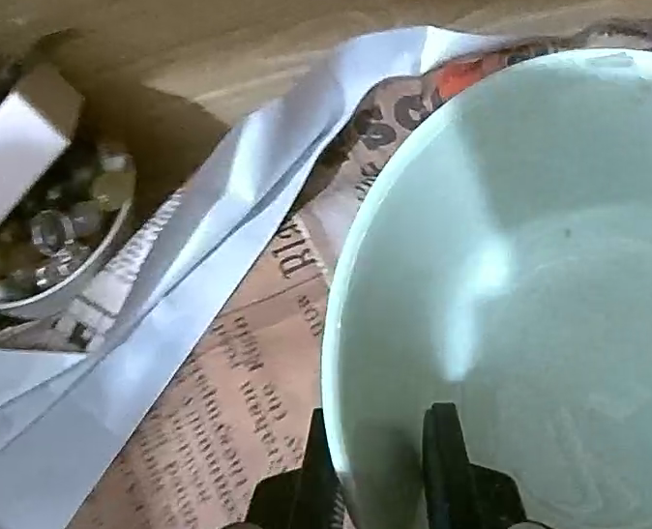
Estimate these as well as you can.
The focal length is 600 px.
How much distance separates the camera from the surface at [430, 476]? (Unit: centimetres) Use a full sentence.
The z-distance from the camera to the surface at [430, 476] is 9.6 centimetres.
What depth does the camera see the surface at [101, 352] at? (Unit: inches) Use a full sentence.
Seen from the camera, the surface at [101, 352] lies at a depth of 9.6 inches.
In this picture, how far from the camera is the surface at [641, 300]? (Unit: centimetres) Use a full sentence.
The camera is separated from the surface at [641, 300] by 14.1 centimetres.
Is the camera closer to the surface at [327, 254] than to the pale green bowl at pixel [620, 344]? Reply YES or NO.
NO.
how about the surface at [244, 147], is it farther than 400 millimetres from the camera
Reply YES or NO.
NO.
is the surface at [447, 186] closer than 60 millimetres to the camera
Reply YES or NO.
NO.
